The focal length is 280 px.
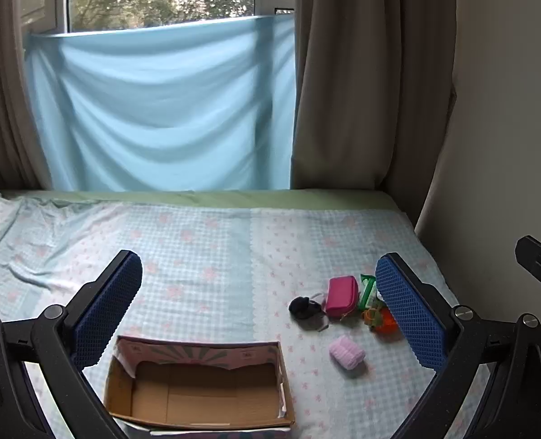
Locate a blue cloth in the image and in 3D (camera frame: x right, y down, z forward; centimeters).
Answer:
(161,106), at (-44.4, -44.6, 99.6)

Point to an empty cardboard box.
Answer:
[196, 387]

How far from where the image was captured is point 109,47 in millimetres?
817

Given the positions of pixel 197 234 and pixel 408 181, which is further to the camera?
pixel 408 181

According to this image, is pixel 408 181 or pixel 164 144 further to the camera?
pixel 164 144

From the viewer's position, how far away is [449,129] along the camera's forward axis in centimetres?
81.3

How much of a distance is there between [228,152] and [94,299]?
1.122 m

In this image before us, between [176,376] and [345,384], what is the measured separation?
0.340 meters

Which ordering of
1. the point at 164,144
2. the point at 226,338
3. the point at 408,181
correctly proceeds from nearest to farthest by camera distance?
1. the point at 226,338
2. the point at 408,181
3. the point at 164,144

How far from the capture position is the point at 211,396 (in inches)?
18.20

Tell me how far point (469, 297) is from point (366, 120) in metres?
0.700

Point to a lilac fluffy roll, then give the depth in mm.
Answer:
[345, 353], 509 mm

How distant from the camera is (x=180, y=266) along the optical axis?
726 millimetres

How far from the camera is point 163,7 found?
2.518 ft

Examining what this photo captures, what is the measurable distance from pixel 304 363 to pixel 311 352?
0.032 metres

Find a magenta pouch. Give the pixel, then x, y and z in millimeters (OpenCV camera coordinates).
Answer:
[340,295], at (163, 182, 621)

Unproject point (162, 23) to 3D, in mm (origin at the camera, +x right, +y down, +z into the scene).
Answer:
(-414, -731, 806)

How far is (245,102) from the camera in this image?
1020 mm

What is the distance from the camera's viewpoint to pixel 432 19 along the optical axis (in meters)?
0.619

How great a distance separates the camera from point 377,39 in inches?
25.65

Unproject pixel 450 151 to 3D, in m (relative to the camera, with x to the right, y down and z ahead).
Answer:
(0.649, -0.216, 0.822)
